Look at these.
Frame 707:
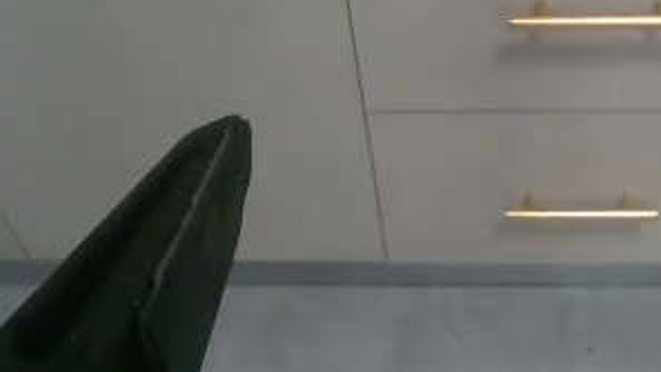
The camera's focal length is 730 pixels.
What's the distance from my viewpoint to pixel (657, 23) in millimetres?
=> 546 millimetres
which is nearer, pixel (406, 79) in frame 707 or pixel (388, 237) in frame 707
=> Pixel (406, 79) in frame 707
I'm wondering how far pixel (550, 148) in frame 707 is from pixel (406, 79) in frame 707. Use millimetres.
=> 161 millimetres
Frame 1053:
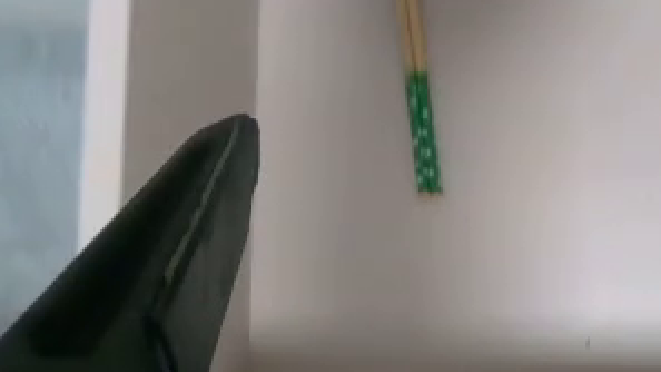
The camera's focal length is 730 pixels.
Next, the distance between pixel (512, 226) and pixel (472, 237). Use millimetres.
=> 23 millimetres
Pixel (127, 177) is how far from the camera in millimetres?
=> 352 millimetres
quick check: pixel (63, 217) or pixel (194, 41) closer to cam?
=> Pixel (194, 41)
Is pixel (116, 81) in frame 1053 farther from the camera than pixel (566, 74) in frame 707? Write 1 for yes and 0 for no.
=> 0
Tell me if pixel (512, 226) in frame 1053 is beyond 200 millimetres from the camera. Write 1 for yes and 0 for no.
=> 1
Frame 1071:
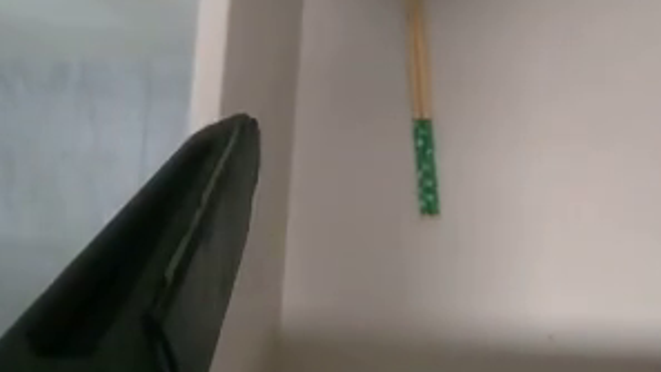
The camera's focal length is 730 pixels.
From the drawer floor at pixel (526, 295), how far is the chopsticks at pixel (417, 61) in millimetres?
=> 189 millimetres
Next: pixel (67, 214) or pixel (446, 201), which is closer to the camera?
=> Pixel (446, 201)
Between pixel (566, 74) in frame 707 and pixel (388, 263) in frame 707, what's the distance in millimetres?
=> 325 millimetres
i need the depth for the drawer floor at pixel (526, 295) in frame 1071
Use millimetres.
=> 510 millimetres
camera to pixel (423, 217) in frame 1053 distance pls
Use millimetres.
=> 393 millimetres
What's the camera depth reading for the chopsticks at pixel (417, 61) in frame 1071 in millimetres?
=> 536 millimetres
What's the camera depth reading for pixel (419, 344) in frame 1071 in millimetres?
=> 530 millimetres
